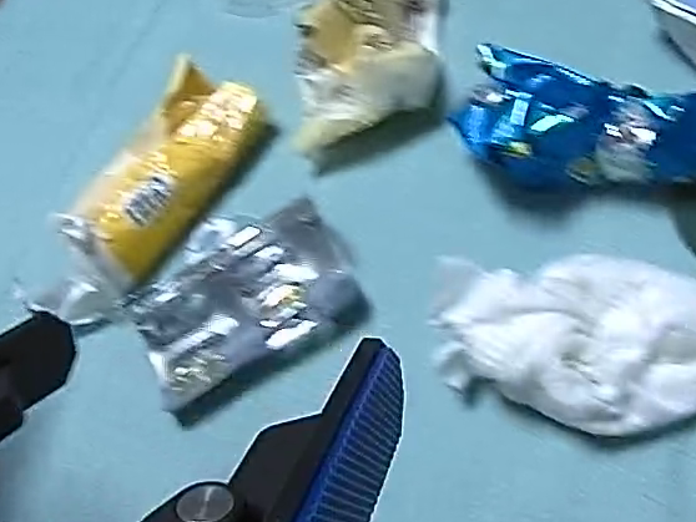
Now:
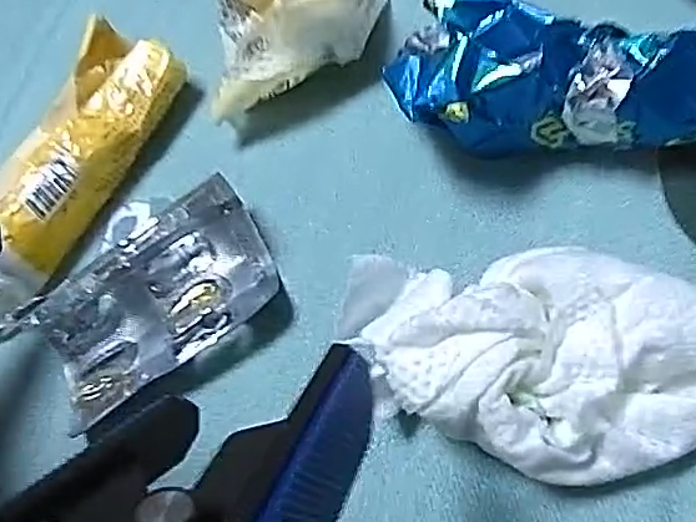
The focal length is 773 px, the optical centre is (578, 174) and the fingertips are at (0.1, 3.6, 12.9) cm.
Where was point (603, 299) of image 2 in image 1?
[633, 291]
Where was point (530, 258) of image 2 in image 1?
[576, 261]
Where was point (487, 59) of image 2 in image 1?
[540, 109]
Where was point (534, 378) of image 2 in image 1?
[580, 349]
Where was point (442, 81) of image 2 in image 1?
[507, 125]
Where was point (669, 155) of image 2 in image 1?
[676, 189]
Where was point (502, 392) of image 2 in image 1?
[557, 357]
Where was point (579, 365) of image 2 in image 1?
[616, 340]
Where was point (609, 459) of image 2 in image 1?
[637, 413]
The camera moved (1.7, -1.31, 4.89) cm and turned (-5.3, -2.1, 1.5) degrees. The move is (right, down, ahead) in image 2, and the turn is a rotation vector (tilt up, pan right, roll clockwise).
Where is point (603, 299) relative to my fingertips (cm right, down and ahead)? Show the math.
In image 1: (633, 291)
Lens distortion: small
Without the rotation = (633, 291) rotated by (5.3, 2.1, -1.5) degrees = (663, 217)
Parallax in y = 217 - 299 = -82 px
Pixels from centre = 217 - 174 = 43 px
Depth = (focal length * move down - pixels from centre * move ahead) / parallax = (773 * (-1.31) - 43 * 4.89) / (-82) = (-1012.63 - 210.27) / (-82) = -1222.9 / (-82) = 14.9 cm
Right of the camera = (x - centre x) * depth / focal length = (603 - 578) * 14.9 / 773 = 0.5 cm
Down from the camera = (y - centre y) * depth / focal length = (299 - 174) * 14.9 / 773 = 2.4 cm
From the fingertips = (right, down, depth) - fingertips = (0.5, 2.4, 14.9) - (0.1, 3.6, 12.9) = (0.4, -1.2, 2.0) cm
Between the fingers? no
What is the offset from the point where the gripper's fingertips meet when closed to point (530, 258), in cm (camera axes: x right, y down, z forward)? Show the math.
In image 1: (576, 261)
Lens distortion: small
Without the rotation = (576, 261) rotated by (5.3, 2.1, -1.5) degrees = (606, 189)
Parallax in x = 606 - 530 = 76 px
Pixels from centre = 606 - 578 = 28 px
Depth = (focal length * move right - pixels from centre * move ahead) / parallax = (773 * 1.7 - 28 * 4.89) / 76 = (1314.1 - 136.92) / 76 = 1177.18 / 76 = 15.5 cm
Right of the camera = (x - centre x) * depth / focal length = (530 - 578) * 15.5 / 773 = -1.0 cm
Down from the camera = (y - centre y) * depth / focal length = (258 - 174) * 15.5 / 773 = 1.7 cm
From the fingertips = (right, down, depth) - fingertips = (-1.0, 1.7, 15.5) - (0.1, 3.6, 12.9) = (-1.1, -1.9, 2.6) cm
Between the fingers? no
